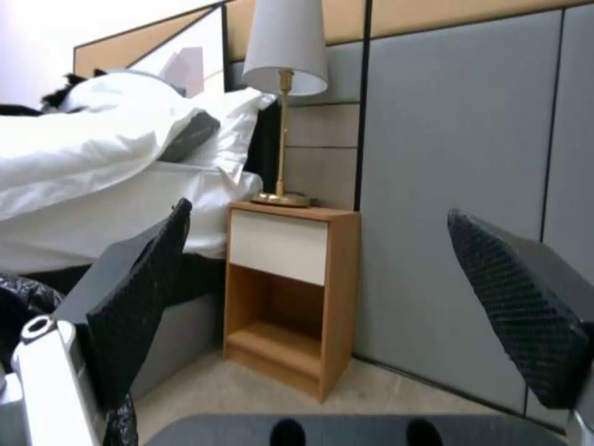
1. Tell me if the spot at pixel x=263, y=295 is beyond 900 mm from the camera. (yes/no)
Yes
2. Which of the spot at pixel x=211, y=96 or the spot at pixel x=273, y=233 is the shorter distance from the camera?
The spot at pixel x=211, y=96 and the spot at pixel x=273, y=233 differ in depth, and the closer of them is the spot at pixel x=273, y=233.
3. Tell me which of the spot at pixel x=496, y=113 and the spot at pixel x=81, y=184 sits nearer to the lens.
Between the spot at pixel x=496, y=113 and the spot at pixel x=81, y=184, the one more in the foreground is the spot at pixel x=81, y=184.
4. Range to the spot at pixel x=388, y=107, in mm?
The spot at pixel x=388, y=107 lies at roughly 1047 mm from the camera.
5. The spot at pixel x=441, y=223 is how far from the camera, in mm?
The range from the camera to the spot at pixel x=441, y=223 is 981 mm.
